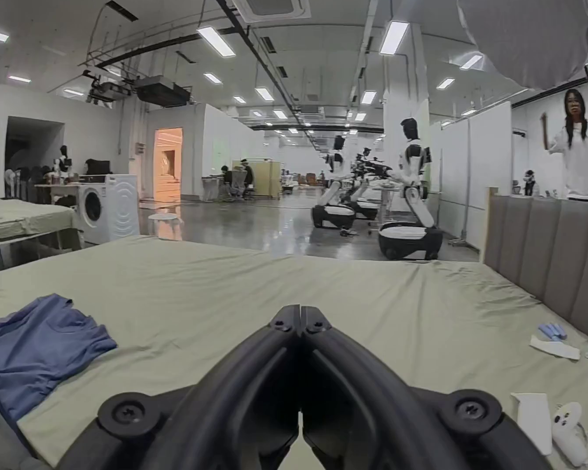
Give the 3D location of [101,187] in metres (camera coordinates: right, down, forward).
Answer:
(-2.186, -0.472, 2.251)

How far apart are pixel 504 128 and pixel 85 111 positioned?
30.808 ft

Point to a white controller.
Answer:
[570, 432]

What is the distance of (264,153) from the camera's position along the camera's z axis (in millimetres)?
8105

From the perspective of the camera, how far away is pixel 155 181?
738.9 cm

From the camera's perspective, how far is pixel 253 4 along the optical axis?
237.9cm

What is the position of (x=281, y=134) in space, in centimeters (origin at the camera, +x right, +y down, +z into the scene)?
(-41.6, -338.1, 792.0)

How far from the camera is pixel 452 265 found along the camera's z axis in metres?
1.02

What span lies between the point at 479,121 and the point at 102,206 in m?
4.75

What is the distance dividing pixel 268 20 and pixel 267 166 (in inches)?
200.61

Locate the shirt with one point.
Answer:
(30, 350)

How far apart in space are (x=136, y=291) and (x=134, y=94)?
28.170 feet

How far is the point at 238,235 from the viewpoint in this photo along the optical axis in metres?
3.85

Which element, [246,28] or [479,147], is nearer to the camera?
[479,147]

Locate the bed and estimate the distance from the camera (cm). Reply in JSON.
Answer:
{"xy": [286, 292], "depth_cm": 79.0}

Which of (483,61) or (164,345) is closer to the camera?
(164,345)

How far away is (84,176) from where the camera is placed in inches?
89.43

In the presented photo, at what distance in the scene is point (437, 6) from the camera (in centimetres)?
347.8

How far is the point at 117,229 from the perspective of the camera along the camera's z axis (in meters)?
2.52

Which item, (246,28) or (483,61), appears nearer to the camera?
(246,28)
